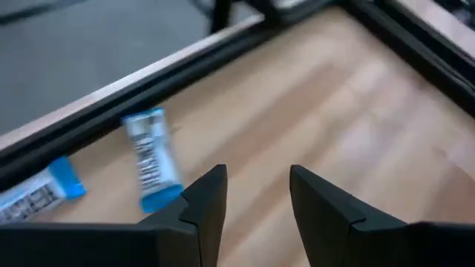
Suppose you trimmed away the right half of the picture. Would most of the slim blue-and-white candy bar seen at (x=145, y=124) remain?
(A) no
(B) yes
(B)

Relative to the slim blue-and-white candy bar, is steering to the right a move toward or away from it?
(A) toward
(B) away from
(B)

